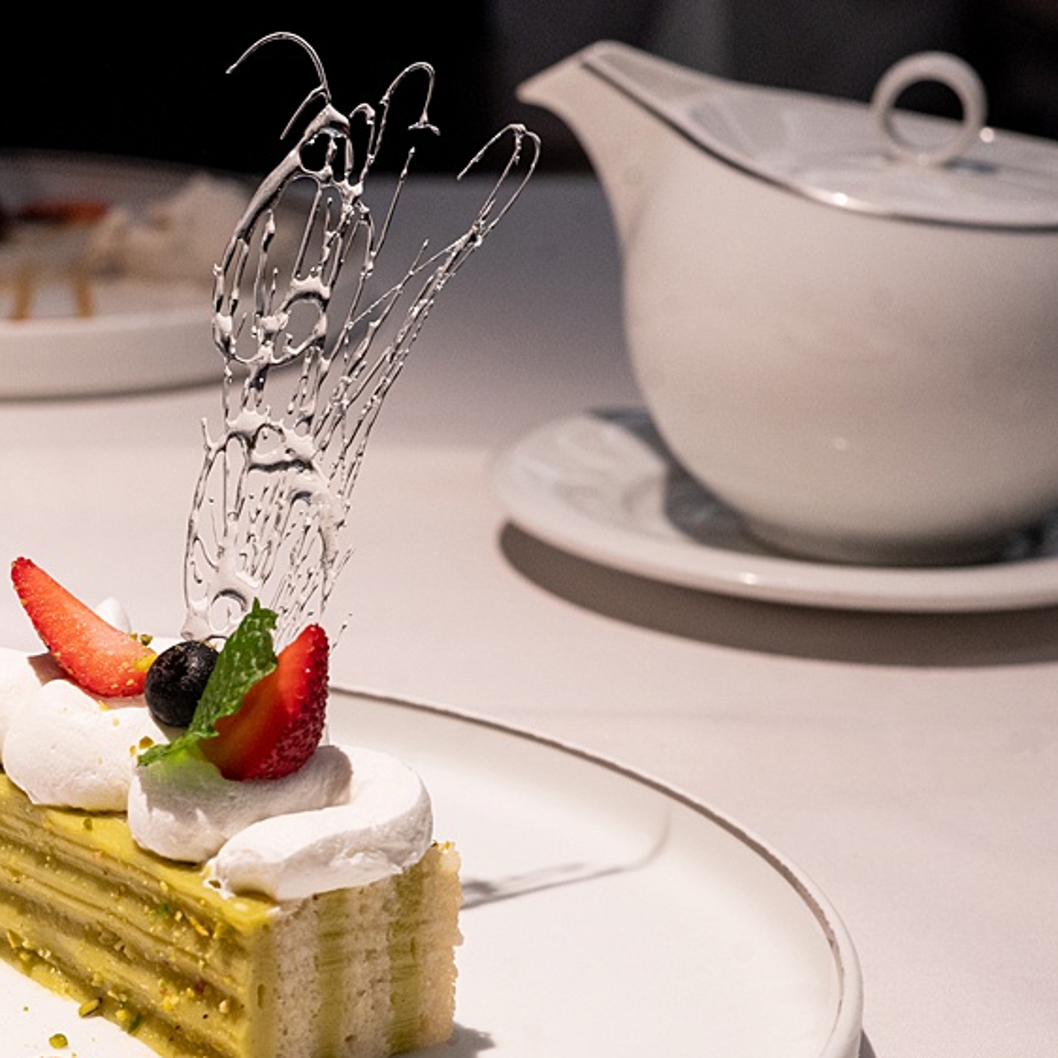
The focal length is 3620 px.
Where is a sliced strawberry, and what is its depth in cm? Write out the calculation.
Location: (277, 714)
Edge pixels: (232, 778), (326, 635)
Size in the image = √((326 − 232)² + (778 − 635)²) = 171 px
Actual size ≈ 2.8 cm
Depth = focal length × actual size / size in the image = 3620 × 2.8 / 171 = 59.3 cm
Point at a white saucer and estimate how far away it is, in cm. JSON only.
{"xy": [714, 552], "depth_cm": 79.5}
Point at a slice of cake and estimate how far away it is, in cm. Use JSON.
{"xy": [185, 859], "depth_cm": 60.0}
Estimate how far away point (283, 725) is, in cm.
59.2
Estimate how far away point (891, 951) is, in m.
0.65
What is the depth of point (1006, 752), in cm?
73.7
